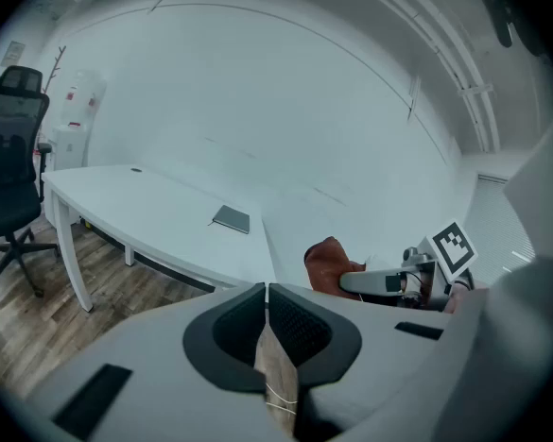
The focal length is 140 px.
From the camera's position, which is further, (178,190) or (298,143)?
(298,143)

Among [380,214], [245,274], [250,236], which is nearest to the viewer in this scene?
[245,274]

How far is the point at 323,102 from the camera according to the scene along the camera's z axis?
2.447ft

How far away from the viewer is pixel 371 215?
1.072m

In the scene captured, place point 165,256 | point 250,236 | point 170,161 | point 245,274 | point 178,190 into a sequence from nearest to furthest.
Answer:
point 165,256, point 245,274, point 250,236, point 178,190, point 170,161

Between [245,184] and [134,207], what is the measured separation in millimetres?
602

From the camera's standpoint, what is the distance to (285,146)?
0.812 m

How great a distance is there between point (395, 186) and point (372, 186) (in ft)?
0.928

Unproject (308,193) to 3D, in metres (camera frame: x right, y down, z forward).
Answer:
(0.214, -0.184, 0.927)

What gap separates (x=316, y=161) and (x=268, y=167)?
1.018 ft

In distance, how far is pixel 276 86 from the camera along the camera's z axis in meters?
0.678

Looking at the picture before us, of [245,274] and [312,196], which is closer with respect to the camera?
[245,274]

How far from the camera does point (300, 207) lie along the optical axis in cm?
94.9

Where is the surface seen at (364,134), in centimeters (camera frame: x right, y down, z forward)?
(64.2, -61.7, 85.2)

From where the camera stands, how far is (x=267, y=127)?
2.484 ft

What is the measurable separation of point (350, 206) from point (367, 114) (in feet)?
2.307

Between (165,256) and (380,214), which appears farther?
(380,214)

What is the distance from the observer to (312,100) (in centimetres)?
73.5

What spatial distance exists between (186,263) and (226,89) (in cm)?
96.9

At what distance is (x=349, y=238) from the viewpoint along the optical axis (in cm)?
109.9

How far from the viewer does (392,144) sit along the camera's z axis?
2.967ft

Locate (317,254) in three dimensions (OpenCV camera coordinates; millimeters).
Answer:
(63, 52, 214)

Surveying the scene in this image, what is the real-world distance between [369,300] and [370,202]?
3.537 ft
